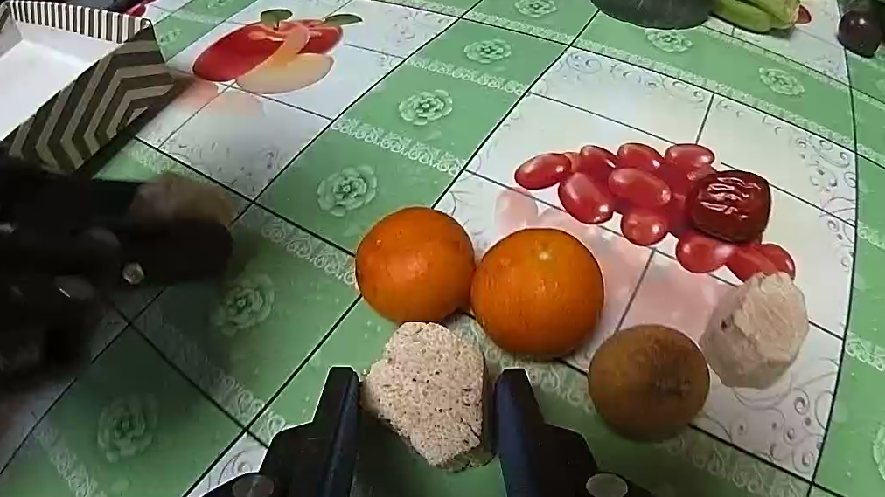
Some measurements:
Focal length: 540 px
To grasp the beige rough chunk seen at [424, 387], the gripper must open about 2.7 centimeters.
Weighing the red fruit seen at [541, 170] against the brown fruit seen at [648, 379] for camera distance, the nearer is the brown fruit.
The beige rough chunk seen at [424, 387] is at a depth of 11.6 centimeters.
